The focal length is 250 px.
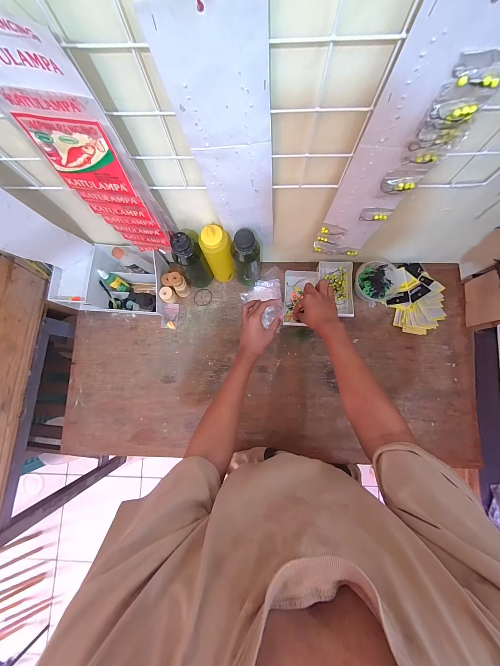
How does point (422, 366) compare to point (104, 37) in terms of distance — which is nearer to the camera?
point (104, 37)

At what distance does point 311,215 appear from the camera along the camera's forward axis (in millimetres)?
480

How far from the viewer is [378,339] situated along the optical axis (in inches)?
24.78

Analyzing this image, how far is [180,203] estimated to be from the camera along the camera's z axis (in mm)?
474

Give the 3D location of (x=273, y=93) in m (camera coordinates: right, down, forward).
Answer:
(0.025, -0.253, 0.269)

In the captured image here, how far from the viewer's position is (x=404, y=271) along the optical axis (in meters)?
0.631

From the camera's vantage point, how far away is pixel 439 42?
0.210 m

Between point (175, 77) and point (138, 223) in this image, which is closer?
point (175, 77)

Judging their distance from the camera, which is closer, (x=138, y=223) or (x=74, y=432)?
(x=138, y=223)

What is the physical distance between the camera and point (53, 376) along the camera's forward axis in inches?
46.48

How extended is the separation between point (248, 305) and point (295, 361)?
0.186 metres

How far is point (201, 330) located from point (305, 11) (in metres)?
0.540

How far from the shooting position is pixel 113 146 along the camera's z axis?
299 mm

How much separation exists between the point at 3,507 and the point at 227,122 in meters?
0.841

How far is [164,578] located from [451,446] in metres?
0.651

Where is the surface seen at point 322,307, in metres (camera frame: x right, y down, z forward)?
(0.153, -0.054, 0.532)

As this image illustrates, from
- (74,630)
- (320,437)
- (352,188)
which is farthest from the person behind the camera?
(320,437)

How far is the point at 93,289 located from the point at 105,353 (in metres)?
0.165

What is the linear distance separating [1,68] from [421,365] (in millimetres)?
823

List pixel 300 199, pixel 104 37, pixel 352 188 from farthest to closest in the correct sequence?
pixel 300 199
pixel 352 188
pixel 104 37

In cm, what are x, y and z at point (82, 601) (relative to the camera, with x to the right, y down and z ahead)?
(-12.4, 19.8, 18.7)

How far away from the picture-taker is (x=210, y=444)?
40.5 cm

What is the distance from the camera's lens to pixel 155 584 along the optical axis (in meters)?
0.198
